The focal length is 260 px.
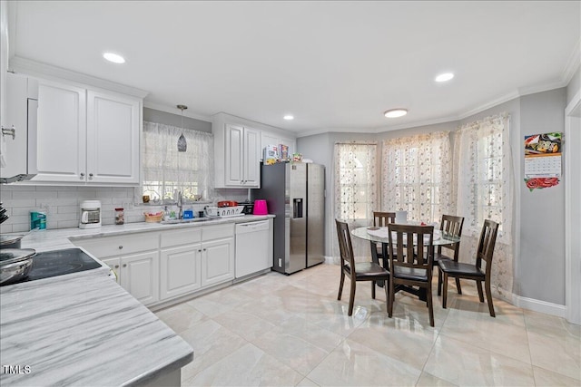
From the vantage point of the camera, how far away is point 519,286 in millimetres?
2871

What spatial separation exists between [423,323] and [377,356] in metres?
0.79

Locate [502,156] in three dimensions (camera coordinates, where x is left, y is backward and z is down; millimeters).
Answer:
(-2504, -3068, -440)

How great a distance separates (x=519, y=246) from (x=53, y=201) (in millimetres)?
4950

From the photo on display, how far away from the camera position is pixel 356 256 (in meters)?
4.60

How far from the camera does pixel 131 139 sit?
281cm

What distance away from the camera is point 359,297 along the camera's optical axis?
3.12m

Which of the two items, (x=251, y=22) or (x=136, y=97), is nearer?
(x=251, y=22)

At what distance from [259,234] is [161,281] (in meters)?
1.46

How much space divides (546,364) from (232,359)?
234cm

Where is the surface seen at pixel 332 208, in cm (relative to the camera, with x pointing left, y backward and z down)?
(-74, -458, 26)

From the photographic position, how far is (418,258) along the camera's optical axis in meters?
2.49

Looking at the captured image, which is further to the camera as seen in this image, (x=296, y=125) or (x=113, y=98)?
(x=296, y=125)

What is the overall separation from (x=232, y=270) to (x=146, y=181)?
159cm

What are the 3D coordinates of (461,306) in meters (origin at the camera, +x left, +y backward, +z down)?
(-1.88, -2.85, 1.24)

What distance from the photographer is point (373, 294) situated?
10.1ft

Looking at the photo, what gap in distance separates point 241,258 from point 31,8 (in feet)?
9.84

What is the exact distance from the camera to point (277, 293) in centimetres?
325

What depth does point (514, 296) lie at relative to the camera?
9.54 ft

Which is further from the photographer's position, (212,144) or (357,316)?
(212,144)

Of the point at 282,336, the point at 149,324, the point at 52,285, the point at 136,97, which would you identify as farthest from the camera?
the point at 136,97

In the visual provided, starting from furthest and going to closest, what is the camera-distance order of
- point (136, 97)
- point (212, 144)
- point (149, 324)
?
point (212, 144), point (136, 97), point (149, 324)

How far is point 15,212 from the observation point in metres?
2.41
